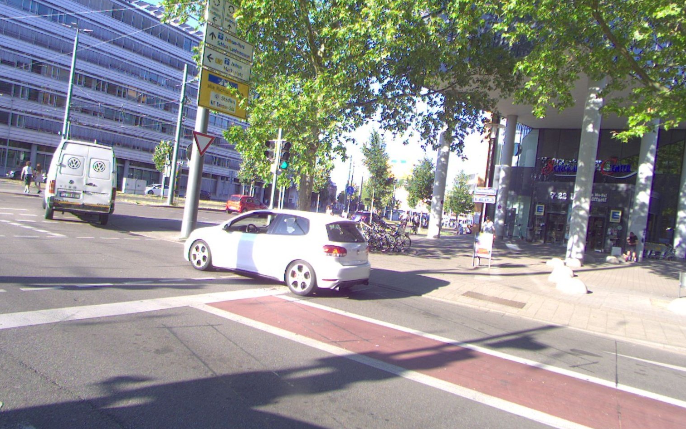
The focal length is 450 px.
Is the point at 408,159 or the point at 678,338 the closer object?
the point at 678,338

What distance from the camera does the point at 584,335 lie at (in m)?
7.67

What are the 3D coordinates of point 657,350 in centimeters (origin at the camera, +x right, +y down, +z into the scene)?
(508, 211, 734)

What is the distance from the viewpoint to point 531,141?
40080mm

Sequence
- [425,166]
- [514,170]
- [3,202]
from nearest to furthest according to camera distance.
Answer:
1. [3,202]
2. [514,170]
3. [425,166]

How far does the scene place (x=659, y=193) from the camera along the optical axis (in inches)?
1330

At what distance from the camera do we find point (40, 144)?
54021 mm

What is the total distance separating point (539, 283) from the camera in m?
14.1

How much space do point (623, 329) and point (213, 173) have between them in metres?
75.1

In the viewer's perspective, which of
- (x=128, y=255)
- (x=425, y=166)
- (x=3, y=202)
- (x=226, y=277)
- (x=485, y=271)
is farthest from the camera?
(x=425, y=166)

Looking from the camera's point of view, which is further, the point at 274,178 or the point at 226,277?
the point at 274,178

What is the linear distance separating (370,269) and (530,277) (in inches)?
375

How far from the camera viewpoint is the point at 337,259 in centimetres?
771

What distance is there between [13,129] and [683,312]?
63.1m

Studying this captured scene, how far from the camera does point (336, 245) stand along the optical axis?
785cm

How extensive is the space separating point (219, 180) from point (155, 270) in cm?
7344

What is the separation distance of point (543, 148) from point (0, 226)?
37911 mm

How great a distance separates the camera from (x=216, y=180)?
7926 centimetres

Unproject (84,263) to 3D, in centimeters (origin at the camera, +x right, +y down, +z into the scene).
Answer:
(-484, 88, 826)

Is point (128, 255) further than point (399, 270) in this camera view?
No

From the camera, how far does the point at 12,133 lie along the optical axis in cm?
5160

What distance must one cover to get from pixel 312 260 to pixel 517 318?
405 centimetres

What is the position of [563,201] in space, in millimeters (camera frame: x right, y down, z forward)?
(16525, -927, 33903)
